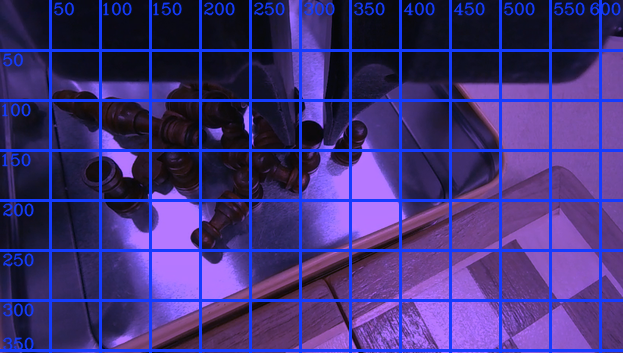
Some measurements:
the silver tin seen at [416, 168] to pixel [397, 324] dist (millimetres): 88
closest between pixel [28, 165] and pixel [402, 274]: pixel [402, 274]
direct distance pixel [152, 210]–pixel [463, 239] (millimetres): 146
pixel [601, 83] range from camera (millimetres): 234
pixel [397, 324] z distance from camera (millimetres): 125
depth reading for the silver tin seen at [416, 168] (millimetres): 181
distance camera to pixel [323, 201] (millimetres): 167
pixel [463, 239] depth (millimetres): 143
